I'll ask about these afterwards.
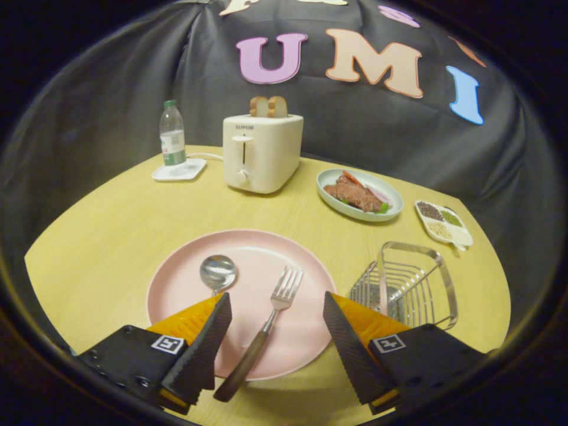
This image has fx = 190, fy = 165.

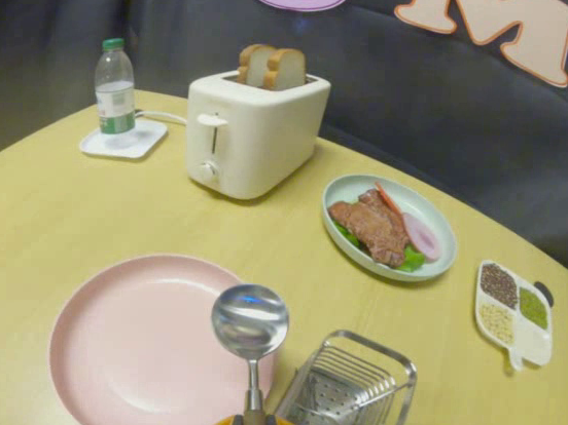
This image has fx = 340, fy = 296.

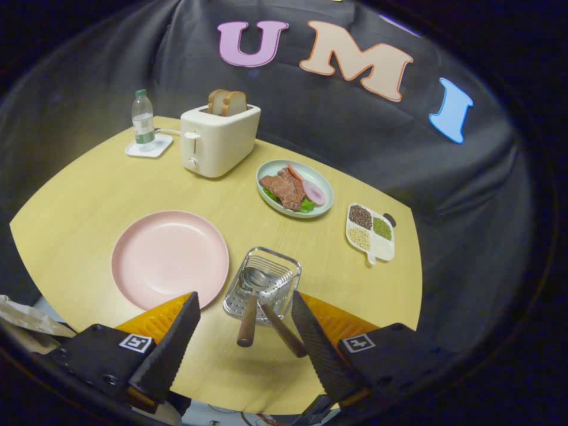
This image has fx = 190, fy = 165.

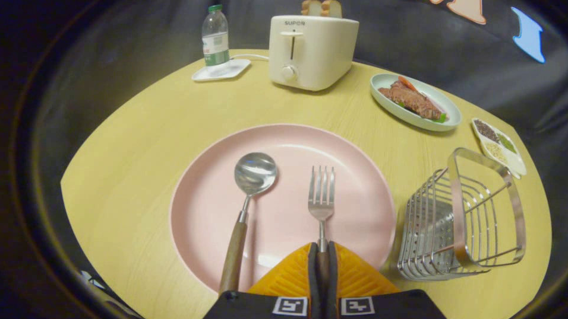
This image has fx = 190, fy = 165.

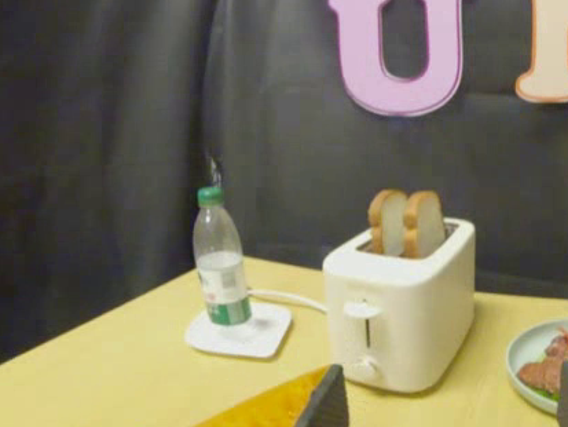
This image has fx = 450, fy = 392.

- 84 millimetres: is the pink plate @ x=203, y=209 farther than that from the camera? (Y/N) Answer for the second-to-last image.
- Y
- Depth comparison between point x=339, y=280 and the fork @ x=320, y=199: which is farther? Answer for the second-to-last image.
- the fork @ x=320, y=199
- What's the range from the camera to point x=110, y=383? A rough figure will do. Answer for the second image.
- approx. 227 millimetres
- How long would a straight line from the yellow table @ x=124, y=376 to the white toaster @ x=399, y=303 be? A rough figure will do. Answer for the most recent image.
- approx. 378 millimetres
